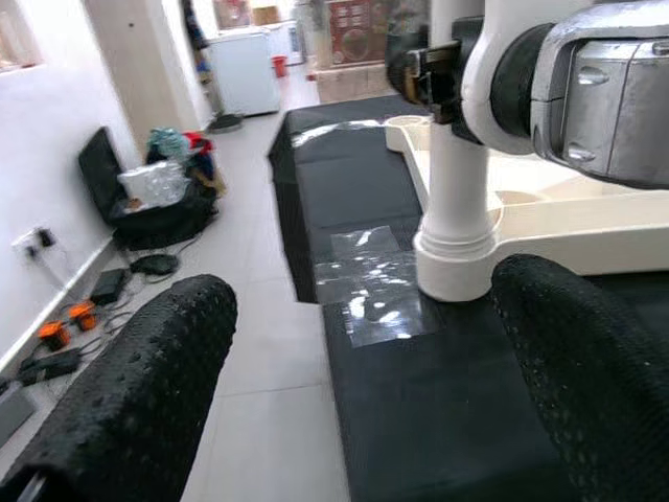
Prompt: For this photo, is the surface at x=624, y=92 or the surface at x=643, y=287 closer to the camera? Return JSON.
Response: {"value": "surface at x=624, y=92"}

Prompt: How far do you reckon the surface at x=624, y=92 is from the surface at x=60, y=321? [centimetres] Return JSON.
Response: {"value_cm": 164.6}

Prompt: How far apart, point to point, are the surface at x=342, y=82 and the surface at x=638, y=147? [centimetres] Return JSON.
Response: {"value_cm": 135.8}

